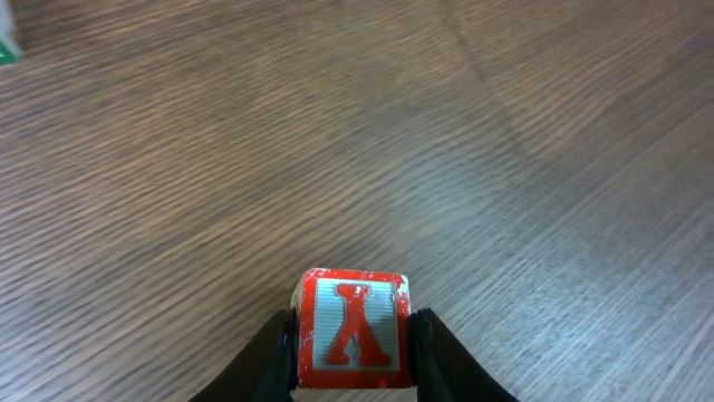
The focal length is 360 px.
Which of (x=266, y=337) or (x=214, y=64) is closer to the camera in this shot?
(x=266, y=337)

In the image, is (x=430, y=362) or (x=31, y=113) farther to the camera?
(x=31, y=113)

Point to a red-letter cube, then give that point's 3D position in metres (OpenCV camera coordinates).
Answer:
(351, 329), at (-0.002, 0.034, 0.097)

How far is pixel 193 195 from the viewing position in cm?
12.0

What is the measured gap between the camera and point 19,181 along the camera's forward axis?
0.347 feet

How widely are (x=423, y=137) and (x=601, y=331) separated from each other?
121mm

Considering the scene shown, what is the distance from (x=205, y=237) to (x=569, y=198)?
0.527ft

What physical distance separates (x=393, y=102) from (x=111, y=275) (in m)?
0.117

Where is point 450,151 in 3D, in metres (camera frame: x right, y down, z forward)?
(0.039, -0.022, 0.155)

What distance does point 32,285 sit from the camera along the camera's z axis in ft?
0.337

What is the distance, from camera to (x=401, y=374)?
0.095 m

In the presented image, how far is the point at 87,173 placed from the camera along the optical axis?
0.112 metres

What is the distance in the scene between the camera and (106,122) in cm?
11.6

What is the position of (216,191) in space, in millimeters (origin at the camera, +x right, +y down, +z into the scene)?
(-48, -4, 123)

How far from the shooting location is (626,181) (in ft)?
0.613

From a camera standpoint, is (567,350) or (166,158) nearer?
(166,158)

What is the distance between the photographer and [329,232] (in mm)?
132

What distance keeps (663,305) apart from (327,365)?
0.184 meters
